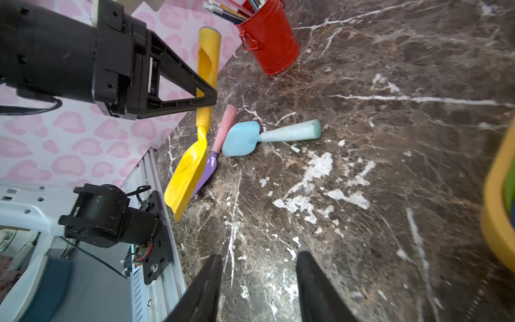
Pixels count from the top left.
Operator: Would the pale blue shovel at x=244, y=136 need a longer hook than the yellow shovel at x=179, y=190 to pull it in to the camera? Return JSON.
Robot: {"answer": "yes"}
Operator: In a camera frame with z pointing forward, is the z-offset from the yellow shovel at x=179, y=190 to the pale blue shovel at x=244, y=136 positive or negative? Return JSON.
Robot: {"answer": "positive"}
